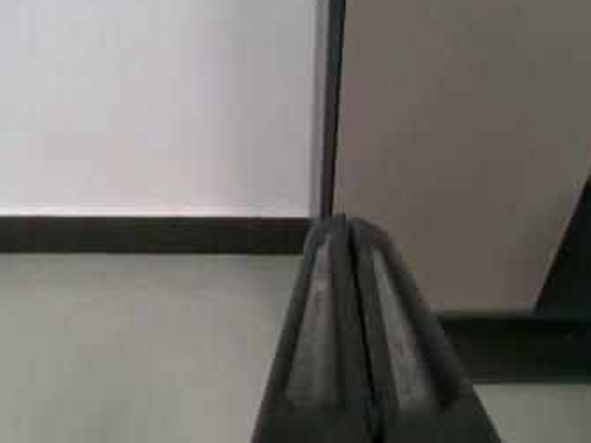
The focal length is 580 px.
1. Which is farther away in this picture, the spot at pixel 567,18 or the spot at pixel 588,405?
spot at pixel 588,405
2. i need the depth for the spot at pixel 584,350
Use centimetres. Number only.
65.5
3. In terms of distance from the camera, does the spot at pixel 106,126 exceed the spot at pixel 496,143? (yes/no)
yes
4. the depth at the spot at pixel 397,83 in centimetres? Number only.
40.4
